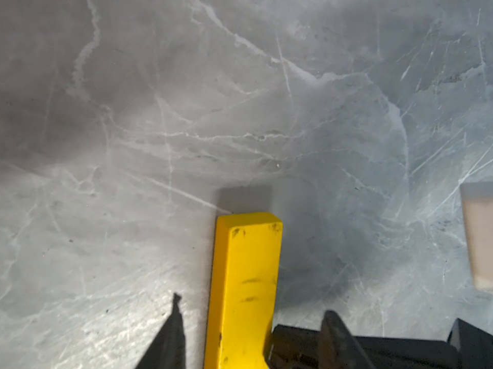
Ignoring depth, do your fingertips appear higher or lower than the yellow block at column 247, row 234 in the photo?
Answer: Lower
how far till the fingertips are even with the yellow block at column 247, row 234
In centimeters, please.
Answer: 5.8 centimeters
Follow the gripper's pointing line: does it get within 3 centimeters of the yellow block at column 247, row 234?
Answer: Yes
